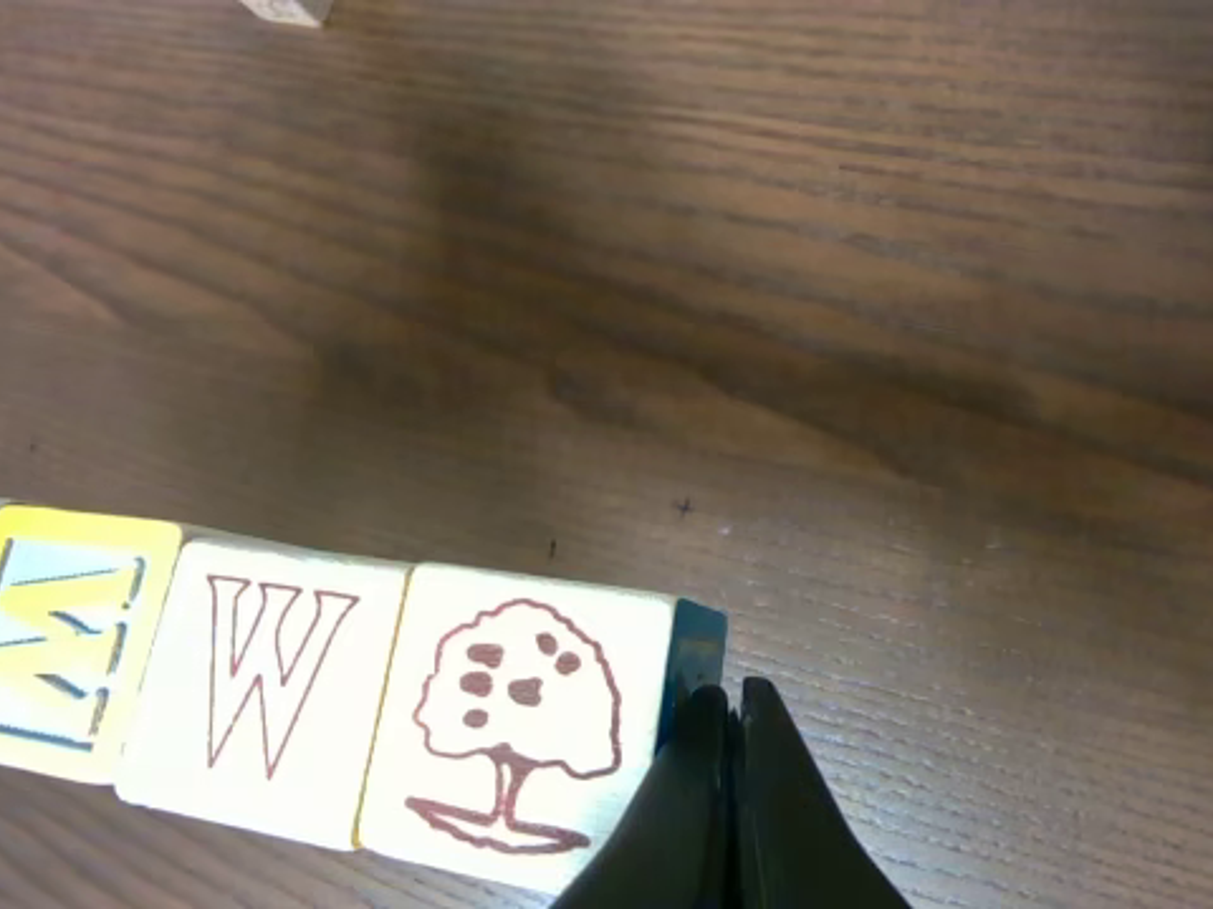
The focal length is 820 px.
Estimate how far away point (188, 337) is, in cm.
26.6
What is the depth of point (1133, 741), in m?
0.174
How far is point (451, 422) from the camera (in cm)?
23.4
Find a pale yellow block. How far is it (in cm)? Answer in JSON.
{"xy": [36, 690], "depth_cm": 9.6}
